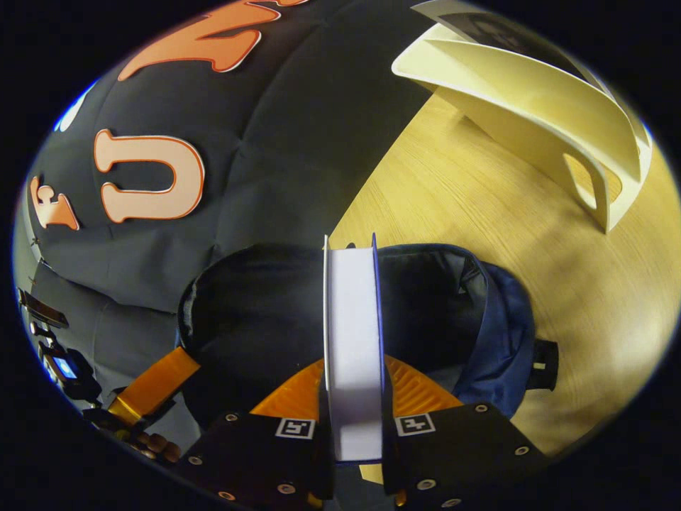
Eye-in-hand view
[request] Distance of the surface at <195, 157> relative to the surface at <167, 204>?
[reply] ~16.9 cm
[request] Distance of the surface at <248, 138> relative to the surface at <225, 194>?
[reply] ~16.5 cm
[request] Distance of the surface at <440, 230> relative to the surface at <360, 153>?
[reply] ~29.7 cm
